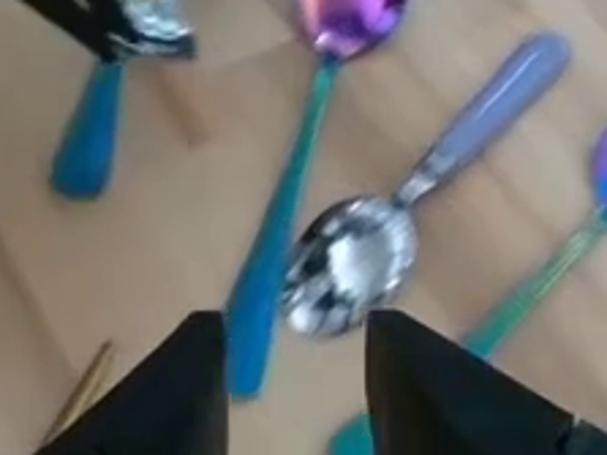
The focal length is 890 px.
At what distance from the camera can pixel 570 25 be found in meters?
0.367

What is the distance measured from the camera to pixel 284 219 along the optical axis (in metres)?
0.294

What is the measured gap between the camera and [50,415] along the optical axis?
0.826ft

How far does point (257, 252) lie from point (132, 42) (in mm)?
89

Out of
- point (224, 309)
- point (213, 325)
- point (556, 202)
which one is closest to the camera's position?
point (213, 325)

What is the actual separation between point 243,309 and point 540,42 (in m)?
0.167

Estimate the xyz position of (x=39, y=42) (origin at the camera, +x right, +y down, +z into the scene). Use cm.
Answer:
(-9.8, -6.8, 31.6)

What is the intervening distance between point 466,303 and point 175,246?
9.7 cm

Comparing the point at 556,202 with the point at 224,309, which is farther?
the point at 556,202

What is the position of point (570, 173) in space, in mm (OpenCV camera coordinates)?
(96, -20, 329)

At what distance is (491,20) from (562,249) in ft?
0.342

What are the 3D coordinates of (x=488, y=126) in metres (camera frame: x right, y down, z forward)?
(0.066, -0.037, 0.324)

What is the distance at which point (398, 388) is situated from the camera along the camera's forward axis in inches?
3.70

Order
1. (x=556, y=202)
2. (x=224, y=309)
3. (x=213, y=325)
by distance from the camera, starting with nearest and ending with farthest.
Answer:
1. (x=213, y=325)
2. (x=224, y=309)
3. (x=556, y=202)

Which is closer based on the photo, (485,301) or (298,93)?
(485,301)

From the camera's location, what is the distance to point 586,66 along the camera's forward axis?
35.7 cm

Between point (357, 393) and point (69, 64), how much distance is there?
15.5 cm

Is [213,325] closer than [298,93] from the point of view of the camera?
Yes

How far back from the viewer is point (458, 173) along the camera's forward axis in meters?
0.320

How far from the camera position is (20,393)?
25.3cm

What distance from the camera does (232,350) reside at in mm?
270

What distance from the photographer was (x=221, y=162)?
30.5cm

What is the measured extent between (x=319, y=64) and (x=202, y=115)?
0.052 meters
